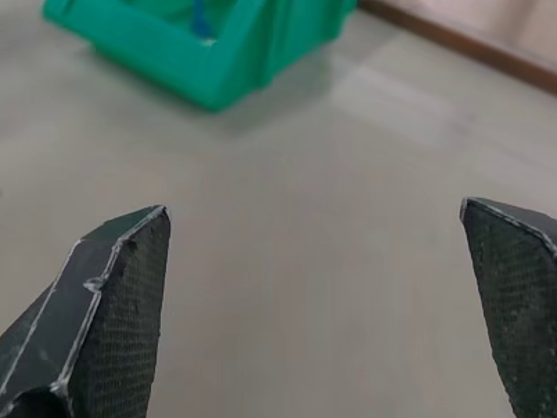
**What's the camera's distance to the point at [153, 270]?**
Roughly 0.092 metres.

**i need the depth for the point at [488, 240]**
It's 0.095 metres away.

**Is the point at [500, 61] further back in the scene than the point at [160, 273]? True or false?**
true

**Find the distance between the point at [79, 298] and the camera.**
Close to 0.068 metres.

**Tell me the distance from the viewpoint to the point at [536, 303].**
The point at [536, 303] sits about 0.078 metres away.

**From this vantage point, how far off is the point at [202, 50]?**
Looks like 0.268 metres.

